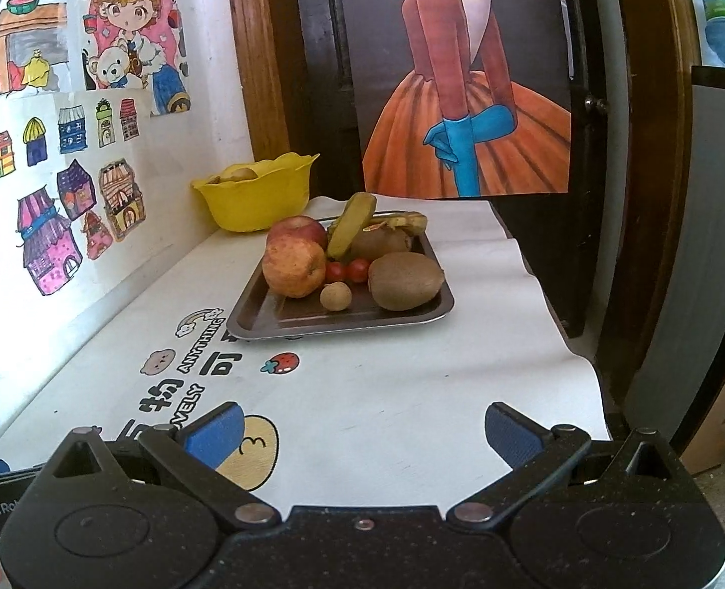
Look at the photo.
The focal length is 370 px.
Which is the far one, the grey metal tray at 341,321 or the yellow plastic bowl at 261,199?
It would be the yellow plastic bowl.
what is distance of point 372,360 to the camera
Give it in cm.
Maybe 28.5cm.
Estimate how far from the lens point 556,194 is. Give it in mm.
Looks like 975mm.
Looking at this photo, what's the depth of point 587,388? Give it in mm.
It's roughly 215mm from the lens.
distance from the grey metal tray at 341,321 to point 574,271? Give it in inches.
Roughly 41.3in in a straight line.
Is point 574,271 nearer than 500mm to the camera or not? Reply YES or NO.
NO
